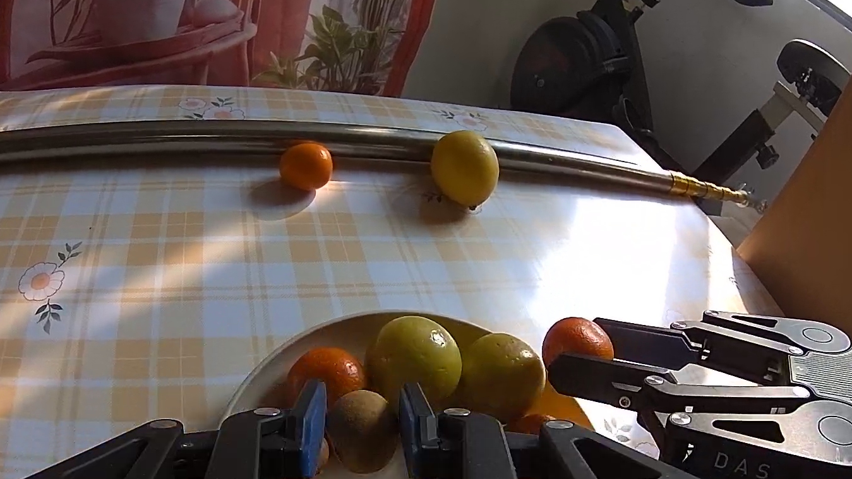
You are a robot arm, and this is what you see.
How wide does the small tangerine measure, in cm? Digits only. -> 3.9
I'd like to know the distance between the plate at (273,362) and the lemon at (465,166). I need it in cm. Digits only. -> 22.0
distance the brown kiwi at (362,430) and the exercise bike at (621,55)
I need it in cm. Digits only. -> 127.0
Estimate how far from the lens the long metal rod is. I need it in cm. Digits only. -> 31.6
